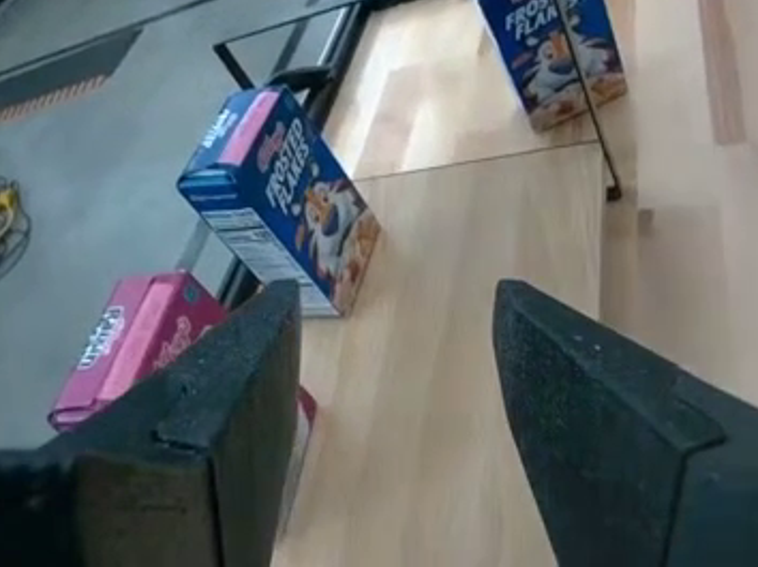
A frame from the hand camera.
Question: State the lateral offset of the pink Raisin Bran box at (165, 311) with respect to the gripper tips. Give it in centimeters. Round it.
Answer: 8 centimeters left

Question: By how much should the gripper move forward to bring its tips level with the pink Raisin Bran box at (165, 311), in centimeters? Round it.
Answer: 16 centimeters

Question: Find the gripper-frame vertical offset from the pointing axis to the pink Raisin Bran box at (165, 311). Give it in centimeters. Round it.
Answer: 9 centimeters down

